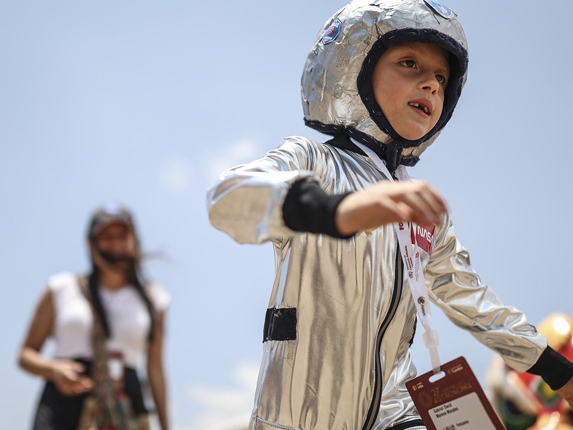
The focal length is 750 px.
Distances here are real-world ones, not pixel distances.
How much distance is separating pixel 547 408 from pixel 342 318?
543 cm

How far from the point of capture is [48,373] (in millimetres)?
2917

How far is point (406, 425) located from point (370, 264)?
419 millimetres

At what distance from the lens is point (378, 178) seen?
2.04 meters

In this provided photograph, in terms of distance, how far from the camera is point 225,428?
421cm

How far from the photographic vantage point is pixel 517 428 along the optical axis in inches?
264

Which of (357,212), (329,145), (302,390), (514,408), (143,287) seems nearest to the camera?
(357,212)

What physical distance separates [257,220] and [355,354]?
1.99 ft

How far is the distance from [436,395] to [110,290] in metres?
1.80

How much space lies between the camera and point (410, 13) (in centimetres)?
207

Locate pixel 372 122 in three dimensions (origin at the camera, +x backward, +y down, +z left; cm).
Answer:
(-209, -26, -24)

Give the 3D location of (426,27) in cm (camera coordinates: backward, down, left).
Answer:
(-205, -52, -39)

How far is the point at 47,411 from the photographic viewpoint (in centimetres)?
290

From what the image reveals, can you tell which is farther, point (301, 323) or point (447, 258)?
point (447, 258)

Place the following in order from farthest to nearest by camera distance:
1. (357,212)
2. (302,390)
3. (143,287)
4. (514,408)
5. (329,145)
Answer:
(514,408)
(143,287)
(329,145)
(302,390)
(357,212)

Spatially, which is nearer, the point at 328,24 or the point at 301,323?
the point at 301,323

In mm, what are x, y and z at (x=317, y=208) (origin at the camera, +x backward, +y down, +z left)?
(-1290, -11, -54)

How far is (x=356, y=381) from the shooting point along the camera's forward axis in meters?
1.81

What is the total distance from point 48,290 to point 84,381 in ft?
1.63

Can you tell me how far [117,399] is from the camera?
2966mm

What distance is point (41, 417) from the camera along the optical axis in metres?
2.89

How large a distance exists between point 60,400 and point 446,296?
157 centimetres
